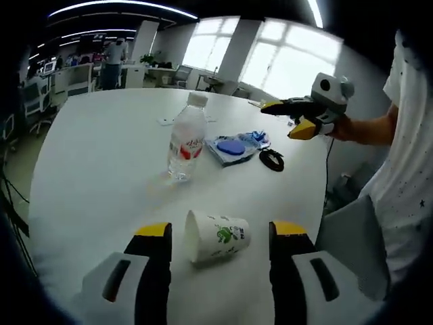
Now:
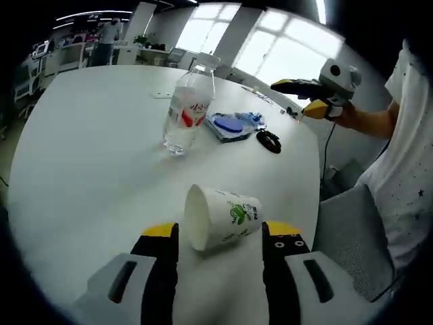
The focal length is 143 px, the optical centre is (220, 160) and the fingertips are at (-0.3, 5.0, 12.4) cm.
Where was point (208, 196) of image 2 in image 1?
[198, 220]
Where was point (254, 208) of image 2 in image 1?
[241, 229]
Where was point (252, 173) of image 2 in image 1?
[251, 194]
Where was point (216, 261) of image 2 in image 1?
[209, 272]
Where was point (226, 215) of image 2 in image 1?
[213, 235]
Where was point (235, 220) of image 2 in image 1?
[221, 240]
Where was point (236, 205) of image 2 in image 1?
[223, 228]
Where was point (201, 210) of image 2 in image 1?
[194, 230]
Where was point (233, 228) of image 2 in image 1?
[220, 246]
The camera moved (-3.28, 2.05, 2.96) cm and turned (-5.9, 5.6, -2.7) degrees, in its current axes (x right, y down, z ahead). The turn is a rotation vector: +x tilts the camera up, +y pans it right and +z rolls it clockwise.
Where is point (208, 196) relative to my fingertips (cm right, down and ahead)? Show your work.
Same point in image 1: (198, 220)
Lens distortion: small
Without the rotation = (198, 220) rotated by (5.9, -5.6, 2.7) degrees = (182, 203)
Disparity in x = 182 - 208 = -26 px
Pixels from centre = 182 - 220 = -38 px
Depth = (focal length * move right - pixels from centre * move ahead) / disparity = (143 * (-3.28) - (-38) * 2.96) / (-26) = (-469.04 - (-112.48)) / (-26) = -356.56 / (-26) = 13.7 cm
Right of the camera = (x - centre x) * depth / focal length = (208 - 220) * 13.7 / 143 = -1.1 cm
Down from the camera = (y - centre y) * depth / focal length = (196 - 160) * 13.7 / 143 = 3.4 cm
From the fingertips = (right, down, depth) - fingertips = (-1.1, 3.4, 13.7) - (-0.3, 5.0, 12.4) = (-0.8, -1.6, 1.3) cm
Between the fingers? maybe
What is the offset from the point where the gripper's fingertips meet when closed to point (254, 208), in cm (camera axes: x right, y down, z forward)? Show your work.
Same point in image 1: (241, 229)
Lens distortion: small
Without the rotation = (241, 229) rotated by (5.9, -5.6, 2.7) degrees = (224, 212)
Disparity in x = 224 - 254 = -30 px
Pixels from centre = 224 - 220 = 4 px
Depth = (focal length * move right - pixels from centre * move ahead) / disparity = (143 * (-3.28) - 4 * 2.96) / (-30) = (-469.04 - 11.84) / (-30) = -480.88 / (-30) = 16.0 cm
Right of the camera ≈ 4.1 cm
Down from the camera ≈ 5.6 cm
From the fingertips = (right, down, depth) - fingertips = (4.1, 5.6, 16.0) - (-0.3, 5.0, 12.4) = (4.4, 0.6, 3.6) cm
Between the fingers? no
